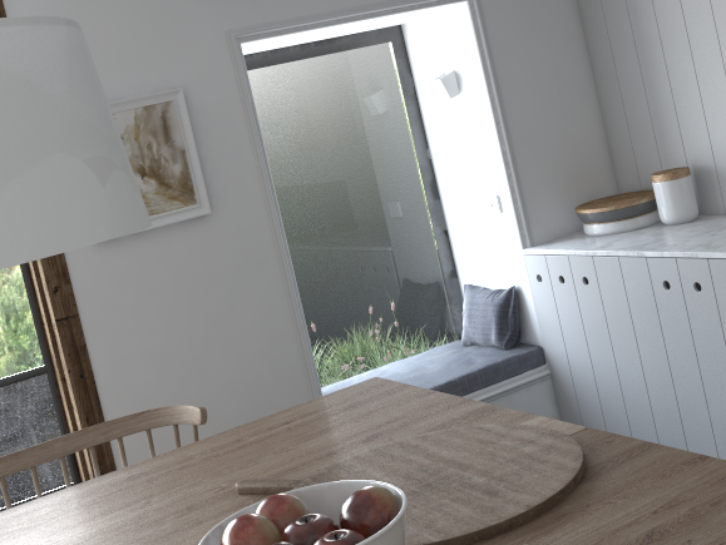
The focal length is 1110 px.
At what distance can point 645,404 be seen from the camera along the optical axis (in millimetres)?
4273

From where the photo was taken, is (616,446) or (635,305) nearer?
(616,446)

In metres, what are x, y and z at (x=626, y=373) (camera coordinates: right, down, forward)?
(1.02, 0.39, 4.32)

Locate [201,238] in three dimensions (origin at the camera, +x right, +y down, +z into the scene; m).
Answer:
(-0.59, -0.13, 4.06)

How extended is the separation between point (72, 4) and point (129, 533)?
2.17 metres

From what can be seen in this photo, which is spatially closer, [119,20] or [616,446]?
[616,446]

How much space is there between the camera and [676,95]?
4.45 metres

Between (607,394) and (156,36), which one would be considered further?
(607,394)

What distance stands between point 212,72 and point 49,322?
107cm

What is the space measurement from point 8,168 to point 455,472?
1.17 m

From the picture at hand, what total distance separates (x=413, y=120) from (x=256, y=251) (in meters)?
1.31

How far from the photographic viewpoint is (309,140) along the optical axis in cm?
490

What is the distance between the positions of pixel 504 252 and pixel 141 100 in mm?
1769

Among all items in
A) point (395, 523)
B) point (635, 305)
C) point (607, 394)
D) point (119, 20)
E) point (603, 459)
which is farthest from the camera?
point (607, 394)

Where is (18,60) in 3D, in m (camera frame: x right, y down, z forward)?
(-0.41, -0.25, 1.30)

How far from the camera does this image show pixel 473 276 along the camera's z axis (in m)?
5.13

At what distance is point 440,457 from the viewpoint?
2.26 m

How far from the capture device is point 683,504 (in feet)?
5.98

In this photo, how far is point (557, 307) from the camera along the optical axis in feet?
15.1

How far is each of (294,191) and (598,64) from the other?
57.1 inches

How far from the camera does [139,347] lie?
3973 millimetres

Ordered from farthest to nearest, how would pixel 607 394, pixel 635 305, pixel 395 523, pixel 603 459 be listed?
1. pixel 607 394
2. pixel 635 305
3. pixel 603 459
4. pixel 395 523

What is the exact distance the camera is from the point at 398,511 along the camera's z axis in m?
1.68
